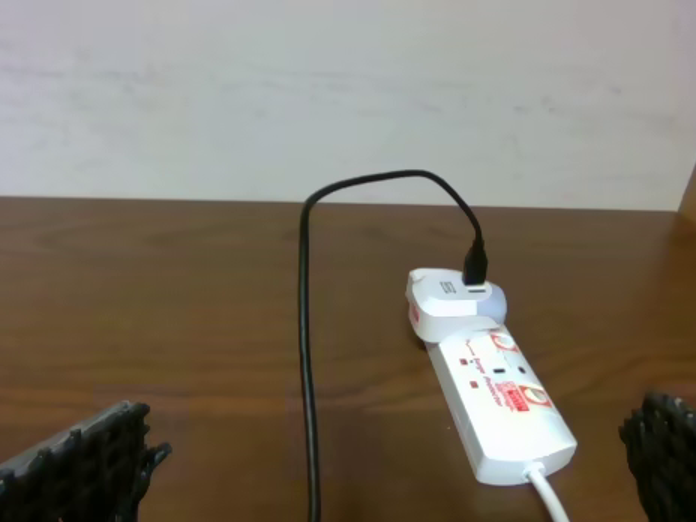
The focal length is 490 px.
- gripper has to go right for the white adapter at <519, 441>? (yes/no)
- Yes
- Checking: how far is the white adapter at <519, 441> from my camera right now?
- It's about 280 mm away.
